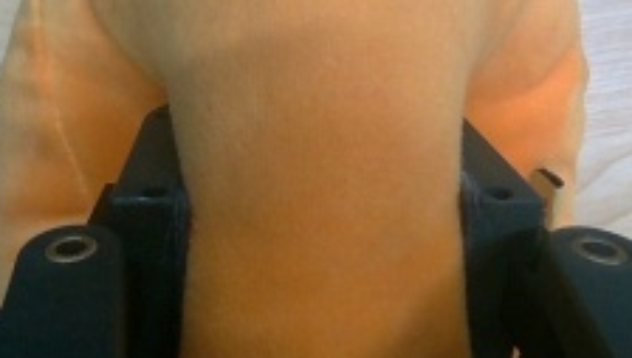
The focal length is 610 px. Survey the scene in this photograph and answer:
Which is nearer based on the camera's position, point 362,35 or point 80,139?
point 362,35

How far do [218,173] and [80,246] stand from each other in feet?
0.066

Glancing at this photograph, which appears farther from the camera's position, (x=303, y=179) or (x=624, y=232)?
(x=624, y=232)

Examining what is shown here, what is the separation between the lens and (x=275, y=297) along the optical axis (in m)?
0.080

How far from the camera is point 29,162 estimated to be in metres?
0.118

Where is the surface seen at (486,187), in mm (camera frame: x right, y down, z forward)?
(23, 1, 87)

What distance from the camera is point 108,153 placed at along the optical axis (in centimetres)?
12.2

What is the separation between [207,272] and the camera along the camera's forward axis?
8.1 cm

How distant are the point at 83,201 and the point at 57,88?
24 millimetres

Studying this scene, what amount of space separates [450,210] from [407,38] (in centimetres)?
2.4

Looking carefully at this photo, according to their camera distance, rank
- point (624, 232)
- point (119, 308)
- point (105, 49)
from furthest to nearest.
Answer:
point (624, 232) → point (105, 49) → point (119, 308)

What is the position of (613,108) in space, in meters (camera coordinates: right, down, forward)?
(0.093, -0.023, 0.204)

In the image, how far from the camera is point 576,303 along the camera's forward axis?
0.230 feet

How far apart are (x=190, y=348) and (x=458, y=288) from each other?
0.036 meters

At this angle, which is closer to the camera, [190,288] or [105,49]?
[190,288]

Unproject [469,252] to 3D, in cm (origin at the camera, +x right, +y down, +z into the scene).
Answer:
(2.0, 1.0, 8.5)

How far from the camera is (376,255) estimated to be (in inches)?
3.18

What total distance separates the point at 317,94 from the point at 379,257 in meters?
0.022

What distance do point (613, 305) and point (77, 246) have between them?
6.1cm

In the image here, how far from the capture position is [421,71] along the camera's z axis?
8.3 cm

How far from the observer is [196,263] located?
81 mm

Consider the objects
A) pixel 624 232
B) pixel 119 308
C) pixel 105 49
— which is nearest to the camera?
pixel 119 308

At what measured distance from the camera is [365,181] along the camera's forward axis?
0.080 m
